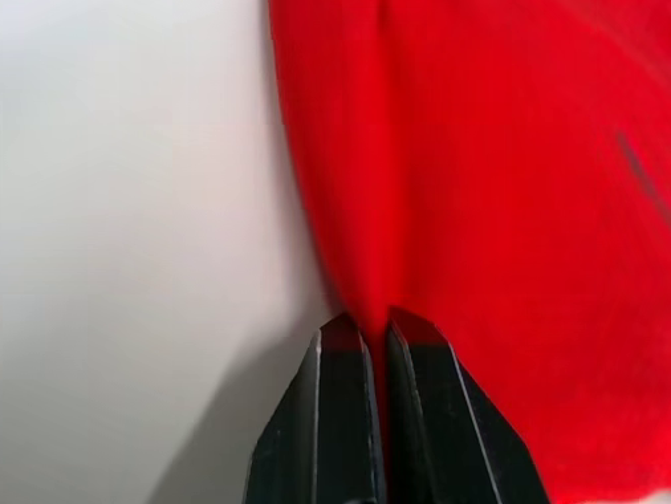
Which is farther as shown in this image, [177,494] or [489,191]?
[489,191]

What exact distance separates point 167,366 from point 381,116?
68 mm

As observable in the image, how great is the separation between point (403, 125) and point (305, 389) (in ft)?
0.230

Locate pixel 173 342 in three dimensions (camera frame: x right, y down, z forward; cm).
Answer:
(-2.8, 1.5, 8.8)

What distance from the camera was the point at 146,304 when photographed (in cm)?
8.9

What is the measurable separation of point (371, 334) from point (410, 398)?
22 mm

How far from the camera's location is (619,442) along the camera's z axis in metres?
0.103

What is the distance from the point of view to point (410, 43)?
0.127 meters

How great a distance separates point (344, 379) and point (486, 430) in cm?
1.9

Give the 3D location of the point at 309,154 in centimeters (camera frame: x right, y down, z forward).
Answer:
(-0.5, -1.9, 10.4)

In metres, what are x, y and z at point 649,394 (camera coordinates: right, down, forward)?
(0.067, 0.031, 0.109)

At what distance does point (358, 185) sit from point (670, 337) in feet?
0.270

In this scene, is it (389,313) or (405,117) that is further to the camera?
(405,117)

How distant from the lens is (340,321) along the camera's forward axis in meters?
0.083

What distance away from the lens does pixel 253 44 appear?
4.83 inches

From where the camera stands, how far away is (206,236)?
0.099 m

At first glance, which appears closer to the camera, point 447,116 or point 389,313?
point 389,313

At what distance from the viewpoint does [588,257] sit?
0.393 feet

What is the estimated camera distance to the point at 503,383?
0.102 metres

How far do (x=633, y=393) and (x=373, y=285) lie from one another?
63mm

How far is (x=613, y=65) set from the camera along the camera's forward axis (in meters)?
0.170
